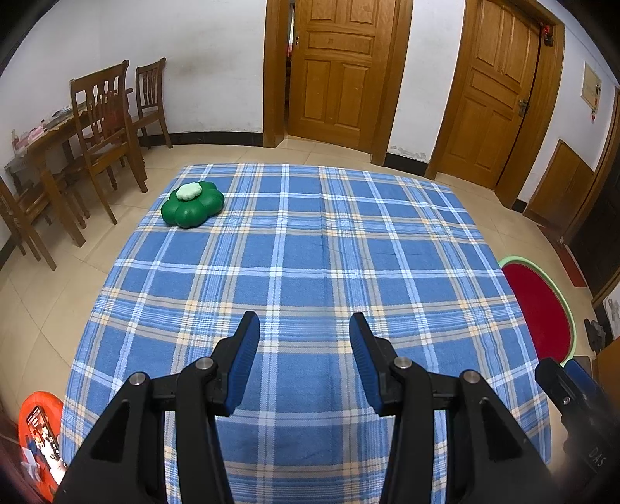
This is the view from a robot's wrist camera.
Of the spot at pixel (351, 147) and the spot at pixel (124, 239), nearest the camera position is the spot at pixel (124, 239).
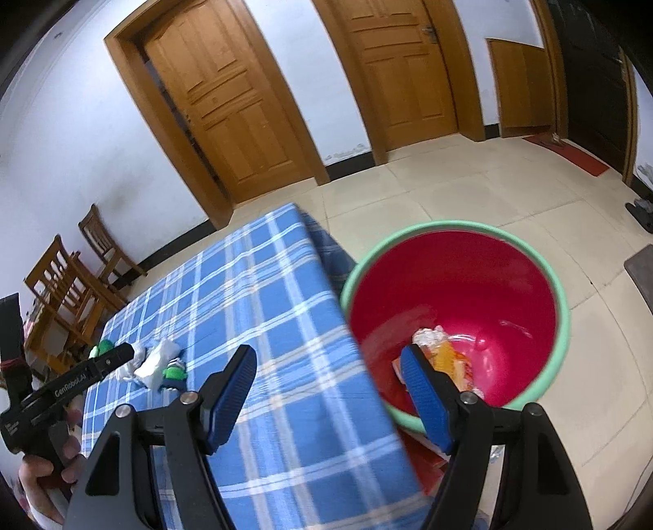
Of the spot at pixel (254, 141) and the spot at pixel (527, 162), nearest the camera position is the spot at pixel (527, 162).
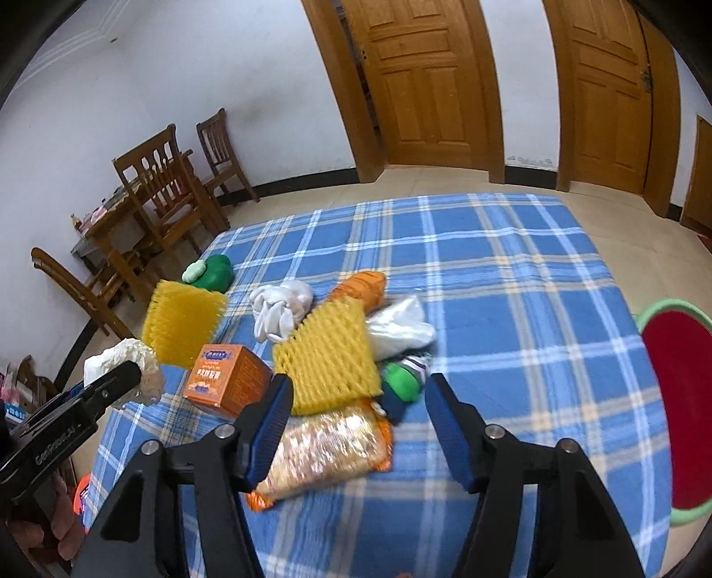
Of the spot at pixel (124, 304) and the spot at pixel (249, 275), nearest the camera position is the spot at pixel (249, 275).
